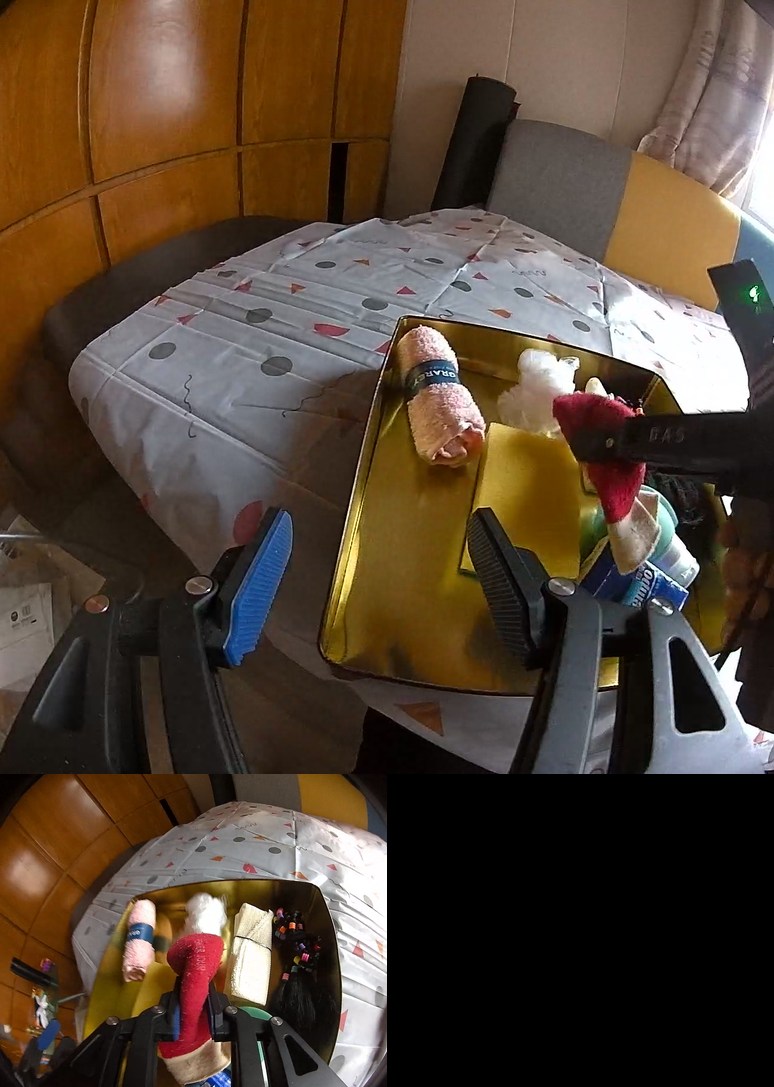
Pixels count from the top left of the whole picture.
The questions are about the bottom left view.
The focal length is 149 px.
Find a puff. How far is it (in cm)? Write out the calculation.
Pixel: (205, 914)
Endpoints: (187, 913), (226, 914)
Apparent size = √((226 − 187)² + (914 − 913)²) = 39 px
Real size ≈ 4.3 cm
Distance from the camera = focal length × real size ÷ apparent size = 149 × 4.3 ÷ 39 = 16.4 cm
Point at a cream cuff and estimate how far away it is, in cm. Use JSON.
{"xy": [198, 1062], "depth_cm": 8.6}
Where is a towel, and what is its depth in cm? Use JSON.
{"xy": [140, 940], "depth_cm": 18.5}
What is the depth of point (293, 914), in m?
0.130
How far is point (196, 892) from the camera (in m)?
0.196
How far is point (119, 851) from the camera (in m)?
0.677
